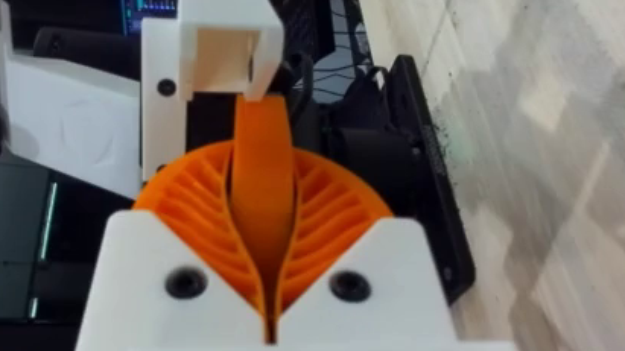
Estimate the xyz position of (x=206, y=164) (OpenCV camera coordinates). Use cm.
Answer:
(-3.0, -0.3, 15.7)

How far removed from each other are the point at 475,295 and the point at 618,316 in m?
0.11

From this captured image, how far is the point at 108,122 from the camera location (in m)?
0.24

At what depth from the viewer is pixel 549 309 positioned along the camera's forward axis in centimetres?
29.0

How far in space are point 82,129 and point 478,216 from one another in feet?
0.78

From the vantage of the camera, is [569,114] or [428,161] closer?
[569,114]

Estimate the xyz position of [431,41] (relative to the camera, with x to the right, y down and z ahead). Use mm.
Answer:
(87, -100, 421)

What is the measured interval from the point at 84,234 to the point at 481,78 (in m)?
3.84

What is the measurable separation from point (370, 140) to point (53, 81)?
0.699 ft

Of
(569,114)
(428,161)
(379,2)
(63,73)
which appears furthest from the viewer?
(379,2)

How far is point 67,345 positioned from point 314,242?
1.67 m

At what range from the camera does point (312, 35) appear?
0.80 meters

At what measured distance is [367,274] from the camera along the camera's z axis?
121mm

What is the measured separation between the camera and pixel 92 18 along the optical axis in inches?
123.09

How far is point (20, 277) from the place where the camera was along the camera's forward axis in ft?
11.38

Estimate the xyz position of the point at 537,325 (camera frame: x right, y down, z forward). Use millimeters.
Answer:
(112, 75, 299)

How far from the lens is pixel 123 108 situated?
0.783ft

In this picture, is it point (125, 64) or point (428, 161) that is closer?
point (125, 64)

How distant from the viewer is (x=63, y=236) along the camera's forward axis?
146.08 inches

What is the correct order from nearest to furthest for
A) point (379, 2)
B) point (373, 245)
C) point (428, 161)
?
point (373, 245)
point (428, 161)
point (379, 2)

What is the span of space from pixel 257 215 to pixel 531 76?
0.22 m

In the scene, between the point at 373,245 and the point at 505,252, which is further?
the point at 505,252

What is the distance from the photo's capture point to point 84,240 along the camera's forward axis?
374.6 cm
